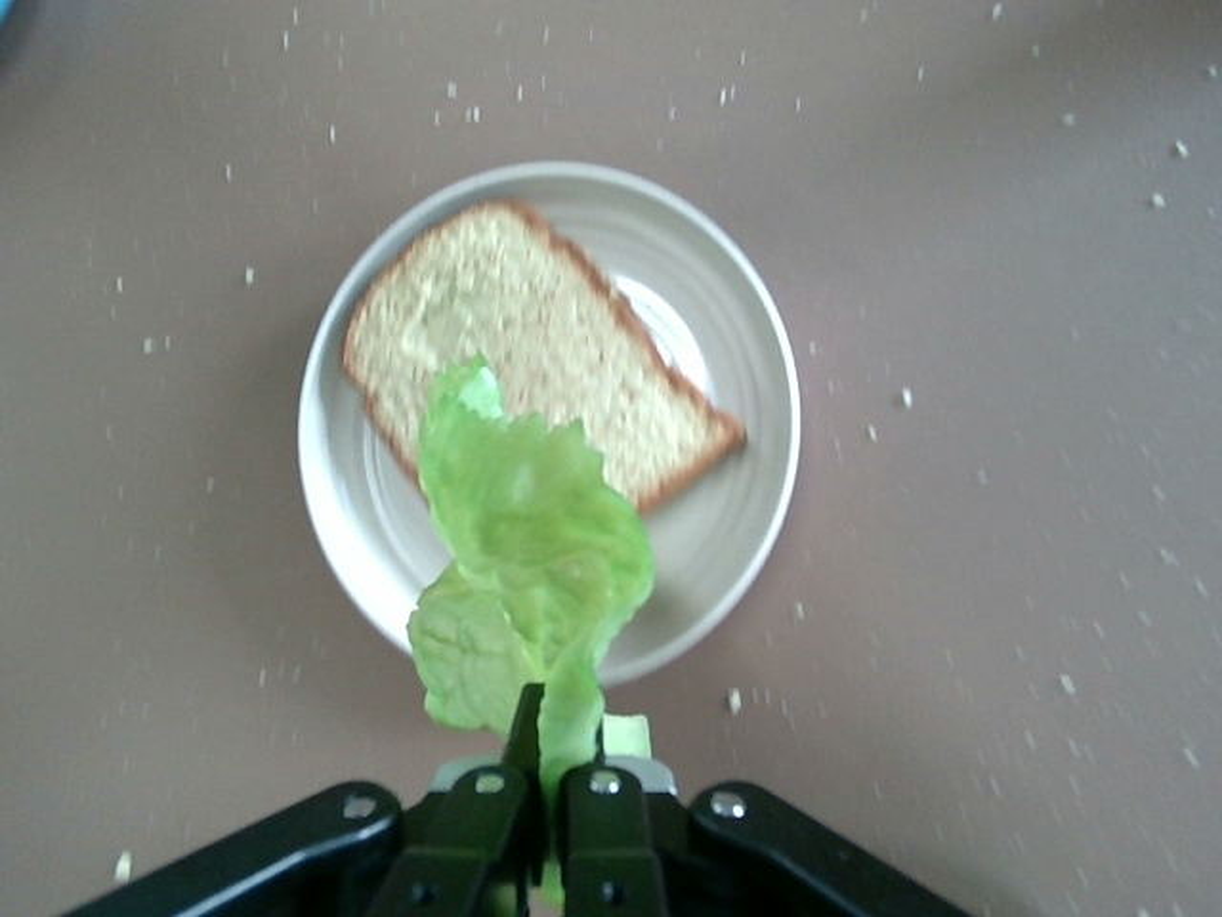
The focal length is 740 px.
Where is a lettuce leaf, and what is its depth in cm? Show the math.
Location: (548, 574)
Edges: (442, 573), (652, 585)
Apparent size = sqrt((652 - 442)^2 + (585 - 573)^2) = 210 px
True size: about 4.2 cm
Distance from the camera = focal length * true size / apparent size = 740 * 4.2 / 210 = 14.8 cm
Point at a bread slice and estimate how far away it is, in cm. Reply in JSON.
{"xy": [489, 285], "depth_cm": 28.3}
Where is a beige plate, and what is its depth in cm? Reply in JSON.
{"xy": [707, 306], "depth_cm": 27.7}
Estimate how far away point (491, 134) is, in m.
0.31
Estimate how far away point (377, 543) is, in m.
0.30
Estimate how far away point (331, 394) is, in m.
0.30
